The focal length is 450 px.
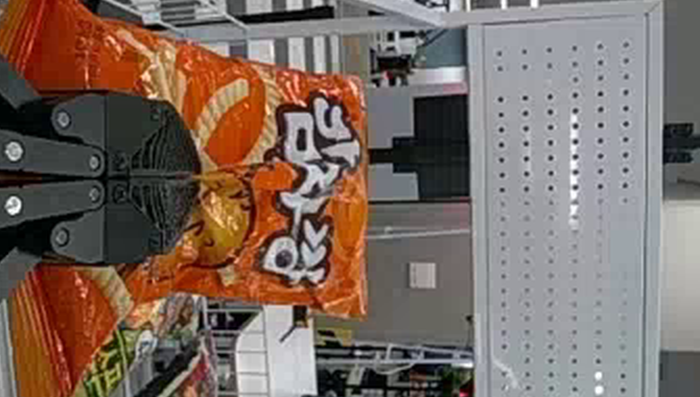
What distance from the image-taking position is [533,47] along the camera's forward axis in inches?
18.57

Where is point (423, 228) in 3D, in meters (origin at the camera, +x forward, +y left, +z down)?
(2.149, -0.345, 0.141)

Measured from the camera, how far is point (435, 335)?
7.151 ft

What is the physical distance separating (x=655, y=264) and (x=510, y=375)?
7.87 inches

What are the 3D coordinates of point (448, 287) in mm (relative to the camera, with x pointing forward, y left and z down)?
(2146, -461, 416)

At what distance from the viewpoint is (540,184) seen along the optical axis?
493 millimetres

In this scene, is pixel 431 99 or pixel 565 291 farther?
pixel 431 99

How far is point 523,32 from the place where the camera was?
0.47 m

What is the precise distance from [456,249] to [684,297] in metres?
0.99

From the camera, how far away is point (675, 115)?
245.2cm

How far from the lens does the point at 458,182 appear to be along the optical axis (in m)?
1.45

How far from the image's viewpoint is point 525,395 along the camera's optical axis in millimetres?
526

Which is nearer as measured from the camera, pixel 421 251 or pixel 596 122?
pixel 596 122

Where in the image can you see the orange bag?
[320,180]

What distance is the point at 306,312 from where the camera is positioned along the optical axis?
135.8 cm

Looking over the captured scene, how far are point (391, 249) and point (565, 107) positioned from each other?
172.7cm

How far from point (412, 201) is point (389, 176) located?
0.16 meters

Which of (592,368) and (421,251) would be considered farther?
(421,251)
